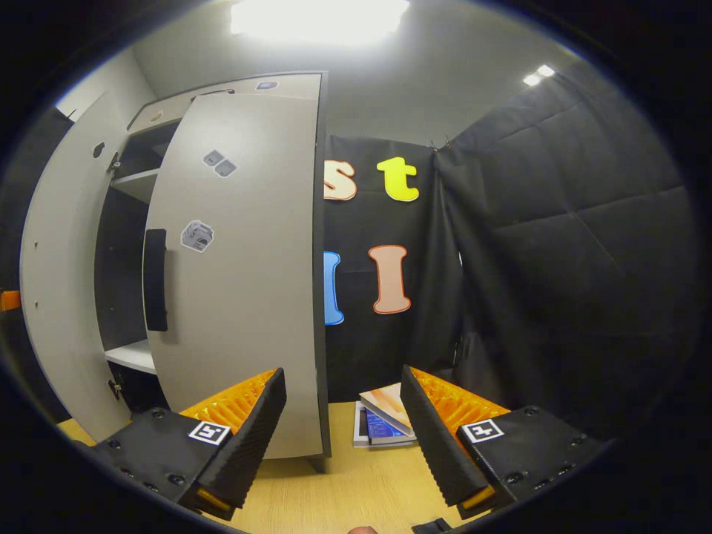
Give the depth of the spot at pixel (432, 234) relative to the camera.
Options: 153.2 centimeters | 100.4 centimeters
100.4 centimeters
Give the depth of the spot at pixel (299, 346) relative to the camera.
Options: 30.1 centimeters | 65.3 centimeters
30.1 centimeters
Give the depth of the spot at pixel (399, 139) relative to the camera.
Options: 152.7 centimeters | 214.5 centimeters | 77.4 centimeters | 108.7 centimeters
108.7 centimeters
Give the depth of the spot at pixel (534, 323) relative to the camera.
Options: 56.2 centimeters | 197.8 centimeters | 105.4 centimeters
56.2 centimeters
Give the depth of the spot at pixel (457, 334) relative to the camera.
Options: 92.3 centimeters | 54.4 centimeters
92.3 centimeters
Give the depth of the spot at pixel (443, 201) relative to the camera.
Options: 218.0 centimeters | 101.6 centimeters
101.6 centimeters
